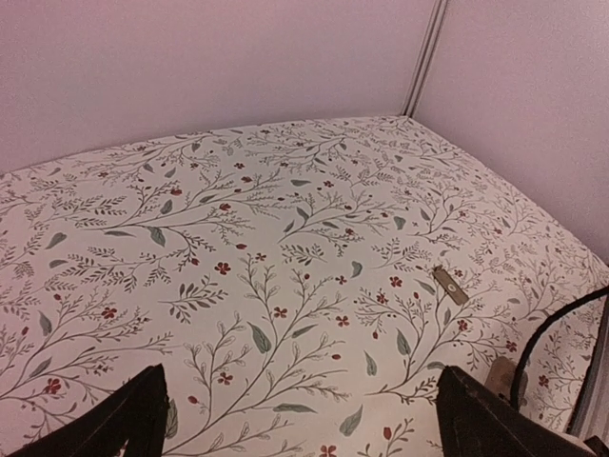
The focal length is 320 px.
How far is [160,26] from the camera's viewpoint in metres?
0.411

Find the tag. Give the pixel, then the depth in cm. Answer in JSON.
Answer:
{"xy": [450, 286], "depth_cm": 37.4}

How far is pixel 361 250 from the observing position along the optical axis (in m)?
0.398

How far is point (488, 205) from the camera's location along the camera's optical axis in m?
0.569

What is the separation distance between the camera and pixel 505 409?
0.062 m

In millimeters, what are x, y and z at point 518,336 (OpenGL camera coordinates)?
(270, -140, -327)

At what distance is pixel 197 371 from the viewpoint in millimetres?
242

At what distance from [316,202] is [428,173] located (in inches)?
11.30

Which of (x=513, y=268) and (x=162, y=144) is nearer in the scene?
(x=513, y=268)

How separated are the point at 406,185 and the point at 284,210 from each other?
0.249 meters

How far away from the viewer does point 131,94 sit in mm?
455

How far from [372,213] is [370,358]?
233 millimetres

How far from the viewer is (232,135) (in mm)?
573

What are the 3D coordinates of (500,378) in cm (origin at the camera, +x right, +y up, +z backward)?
(19.7, -15.3, -25.6)

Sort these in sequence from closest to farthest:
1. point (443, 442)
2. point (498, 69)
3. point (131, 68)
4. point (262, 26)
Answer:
1. point (443, 442)
2. point (131, 68)
3. point (262, 26)
4. point (498, 69)

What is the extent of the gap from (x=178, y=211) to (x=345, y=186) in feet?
0.848

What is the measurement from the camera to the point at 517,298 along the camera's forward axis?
37.9 cm

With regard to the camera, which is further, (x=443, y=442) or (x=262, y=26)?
(x=262, y=26)
